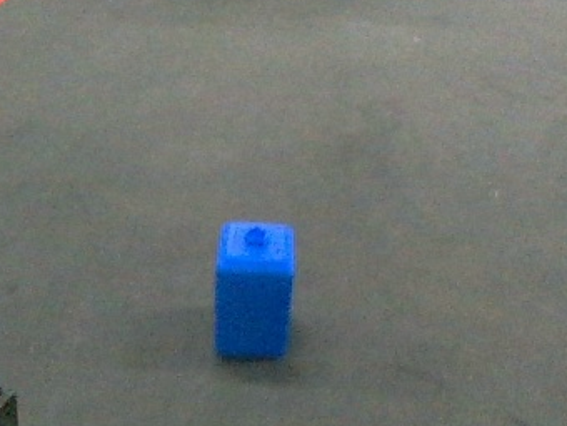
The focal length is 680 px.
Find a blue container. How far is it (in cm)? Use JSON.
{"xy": [254, 264], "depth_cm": 38.2}
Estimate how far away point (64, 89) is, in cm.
75.7
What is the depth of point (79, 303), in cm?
45.6
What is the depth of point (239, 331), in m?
0.405
